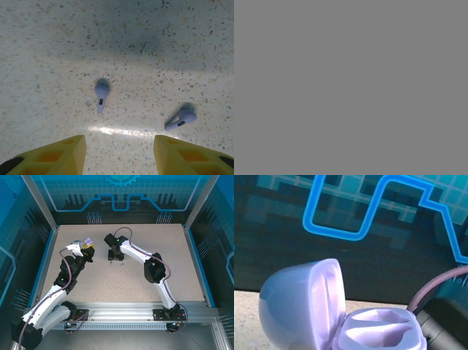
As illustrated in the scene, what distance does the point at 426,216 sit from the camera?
654 mm

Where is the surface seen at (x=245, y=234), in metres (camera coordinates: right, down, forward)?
(-0.184, -0.049, 0.565)

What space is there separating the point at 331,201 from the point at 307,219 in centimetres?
5.5

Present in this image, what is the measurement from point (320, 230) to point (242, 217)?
137 mm

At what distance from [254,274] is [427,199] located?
0.37m

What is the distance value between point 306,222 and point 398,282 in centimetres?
26.7

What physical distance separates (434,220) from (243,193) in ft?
1.25

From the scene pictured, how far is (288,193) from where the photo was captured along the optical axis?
21.62 inches

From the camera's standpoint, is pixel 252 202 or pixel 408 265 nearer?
pixel 252 202

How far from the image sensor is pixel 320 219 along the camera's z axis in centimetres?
59.1

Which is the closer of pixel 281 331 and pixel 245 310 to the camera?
pixel 281 331

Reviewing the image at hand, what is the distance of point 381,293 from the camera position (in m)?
0.73

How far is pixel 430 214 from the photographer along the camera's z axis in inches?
25.72

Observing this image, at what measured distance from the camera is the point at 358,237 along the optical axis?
0.64 meters

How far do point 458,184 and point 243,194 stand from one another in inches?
16.33

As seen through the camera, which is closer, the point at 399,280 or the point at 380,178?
the point at 380,178

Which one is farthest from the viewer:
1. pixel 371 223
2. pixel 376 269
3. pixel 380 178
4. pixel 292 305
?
pixel 376 269

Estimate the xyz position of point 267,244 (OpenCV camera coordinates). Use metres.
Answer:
(-0.150, -0.033, 0.586)

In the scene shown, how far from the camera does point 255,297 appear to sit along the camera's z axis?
0.61 metres

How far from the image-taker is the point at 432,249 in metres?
0.71

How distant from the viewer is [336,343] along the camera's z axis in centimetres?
7.0

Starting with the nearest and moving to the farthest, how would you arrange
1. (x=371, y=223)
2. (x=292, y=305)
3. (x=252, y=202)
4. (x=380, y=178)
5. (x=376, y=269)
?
1. (x=292, y=305)
2. (x=252, y=202)
3. (x=380, y=178)
4. (x=371, y=223)
5. (x=376, y=269)

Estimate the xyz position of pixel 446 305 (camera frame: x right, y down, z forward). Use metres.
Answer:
(0.057, 0.026, 0.184)
